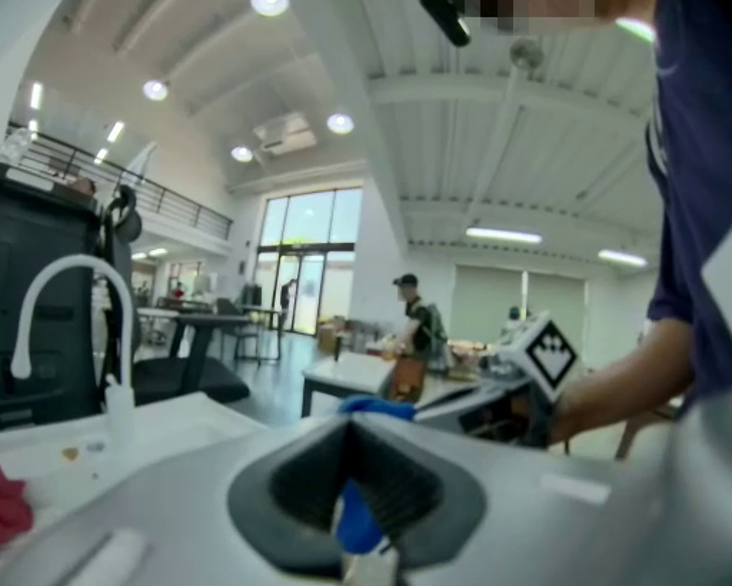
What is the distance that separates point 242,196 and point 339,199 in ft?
11.146

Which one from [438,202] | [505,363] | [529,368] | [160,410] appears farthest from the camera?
[438,202]

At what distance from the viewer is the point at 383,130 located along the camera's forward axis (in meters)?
1.780

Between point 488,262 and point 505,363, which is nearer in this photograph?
point 505,363

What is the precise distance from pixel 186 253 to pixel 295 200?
3.680 meters

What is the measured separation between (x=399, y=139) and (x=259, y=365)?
303.8 centimetres

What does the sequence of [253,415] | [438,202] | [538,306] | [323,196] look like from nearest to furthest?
1. [253,415]
2. [438,202]
3. [538,306]
4. [323,196]

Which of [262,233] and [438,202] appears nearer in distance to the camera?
[438,202]

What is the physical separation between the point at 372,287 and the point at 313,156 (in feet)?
13.090

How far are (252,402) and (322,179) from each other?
5886mm

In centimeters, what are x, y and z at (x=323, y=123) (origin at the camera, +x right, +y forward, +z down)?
(-93.8, 450.6, -415.1)

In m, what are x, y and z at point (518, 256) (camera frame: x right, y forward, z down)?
(3.508, 4.484, -0.883)

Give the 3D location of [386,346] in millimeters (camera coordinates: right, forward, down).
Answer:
(154, 1531, 388)

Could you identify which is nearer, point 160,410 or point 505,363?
point 505,363

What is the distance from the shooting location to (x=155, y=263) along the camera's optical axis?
173.98 inches

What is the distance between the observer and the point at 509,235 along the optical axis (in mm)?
3030

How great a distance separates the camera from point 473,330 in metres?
4.544

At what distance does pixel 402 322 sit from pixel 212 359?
4.081 meters

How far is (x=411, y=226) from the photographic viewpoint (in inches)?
166.19

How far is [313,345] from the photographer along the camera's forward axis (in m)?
4.462

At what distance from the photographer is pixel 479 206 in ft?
9.531

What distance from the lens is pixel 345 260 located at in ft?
18.218

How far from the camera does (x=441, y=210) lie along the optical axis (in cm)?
303.7
